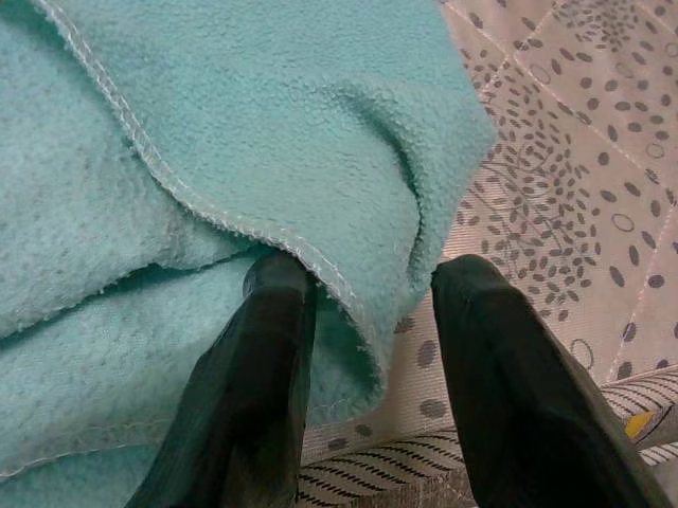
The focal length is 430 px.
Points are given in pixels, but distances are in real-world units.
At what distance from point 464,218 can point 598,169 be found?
0.077 meters

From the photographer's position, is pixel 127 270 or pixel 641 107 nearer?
pixel 127 270

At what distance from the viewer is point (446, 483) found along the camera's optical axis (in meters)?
0.110

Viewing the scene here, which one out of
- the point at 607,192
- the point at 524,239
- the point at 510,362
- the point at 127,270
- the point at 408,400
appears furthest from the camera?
the point at 607,192

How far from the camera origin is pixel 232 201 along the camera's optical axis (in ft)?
0.313

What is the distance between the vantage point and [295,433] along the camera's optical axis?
0.213 ft

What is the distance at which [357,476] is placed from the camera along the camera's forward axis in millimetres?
104

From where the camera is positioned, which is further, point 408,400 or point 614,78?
point 614,78

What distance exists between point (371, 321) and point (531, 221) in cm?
8.5

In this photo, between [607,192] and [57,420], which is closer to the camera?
[57,420]

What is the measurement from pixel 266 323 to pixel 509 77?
15.1 cm

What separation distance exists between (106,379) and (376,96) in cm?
9.0

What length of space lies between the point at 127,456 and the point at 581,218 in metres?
0.158

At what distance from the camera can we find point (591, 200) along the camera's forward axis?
0.534 ft

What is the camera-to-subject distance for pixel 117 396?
8.2 cm

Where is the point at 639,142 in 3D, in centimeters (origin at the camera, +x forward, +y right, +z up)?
(18.4, 12.8, 4.7)

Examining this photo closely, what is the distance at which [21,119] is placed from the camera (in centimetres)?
8.3

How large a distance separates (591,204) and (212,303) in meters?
0.144

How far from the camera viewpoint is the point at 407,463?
108 mm

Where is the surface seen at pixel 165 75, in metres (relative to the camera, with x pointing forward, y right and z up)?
(0.100, -0.041, 0.041)

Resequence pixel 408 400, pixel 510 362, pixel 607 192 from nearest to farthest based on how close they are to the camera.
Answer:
pixel 510 362 → pixel 408 400 → pixel 607 192

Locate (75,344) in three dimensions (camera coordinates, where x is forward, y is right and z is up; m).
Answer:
(0.081, -0.050, -0.017)

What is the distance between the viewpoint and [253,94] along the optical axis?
112mm
